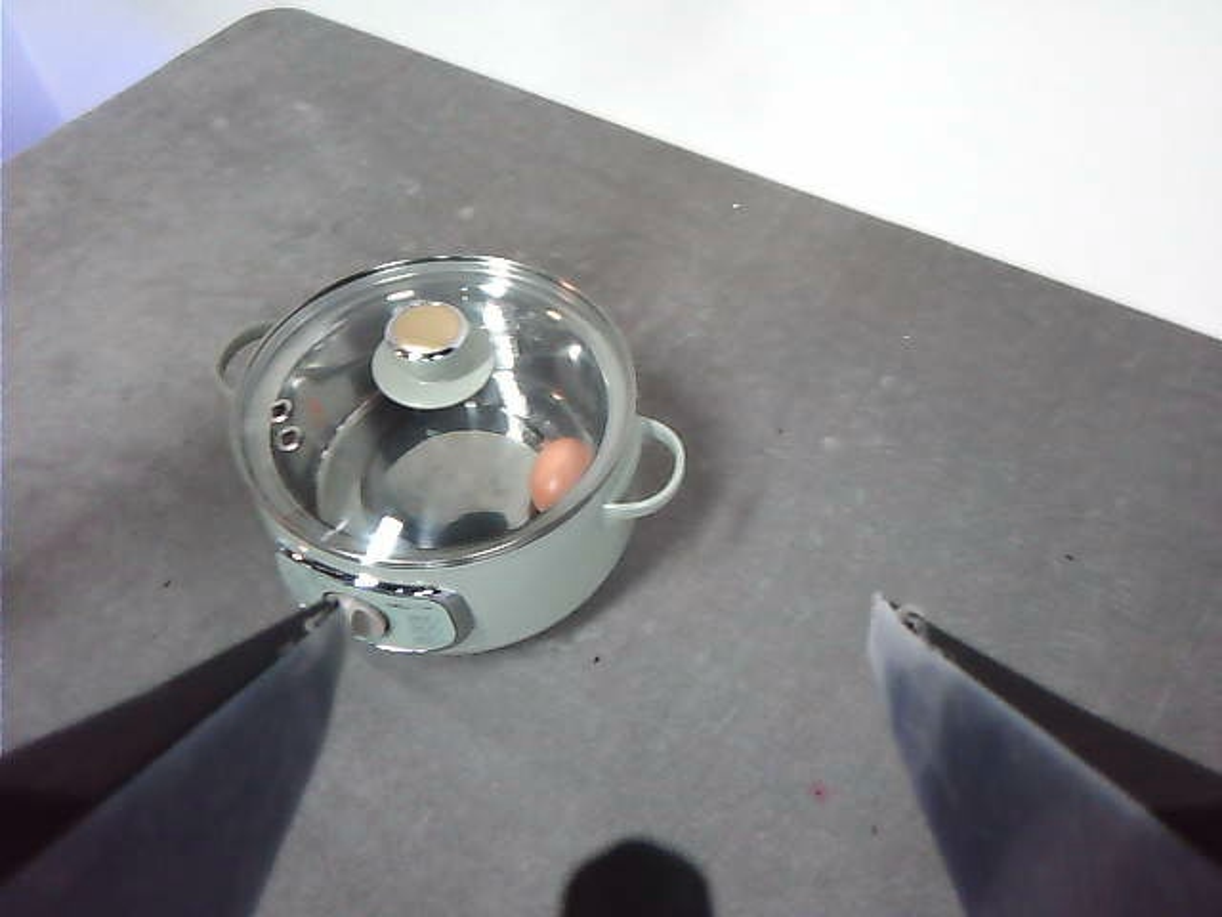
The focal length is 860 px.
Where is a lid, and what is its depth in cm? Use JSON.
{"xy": [510, 377], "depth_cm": 60.9}
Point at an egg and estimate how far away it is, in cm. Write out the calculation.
Location: (562, 463)
Opposite edges: (533, 500), (578, 440)
Size in the image = √((578 − 533)² + (500 − 440)²) = 75 px
True size ≈ 4.9 cm
Depth = focal length × true size / size in the image = 860 × 4.9 / 75 = 56.2 cm
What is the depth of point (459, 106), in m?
0.918
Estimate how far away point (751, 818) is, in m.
0.510
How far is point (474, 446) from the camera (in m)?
0.628
